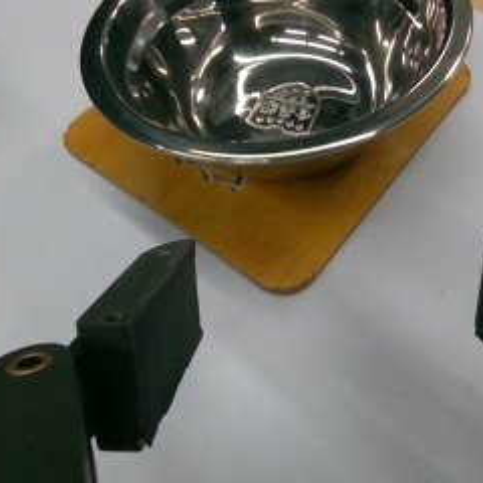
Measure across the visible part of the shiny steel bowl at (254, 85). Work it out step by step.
True size ≈ 11.3 cm
Opposite edges: (87, 88), (441, 88)
Size in the image = 441 − 87 = 354 px
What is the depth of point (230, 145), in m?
0.127
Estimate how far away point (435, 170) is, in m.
0.177
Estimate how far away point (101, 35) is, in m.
0.158
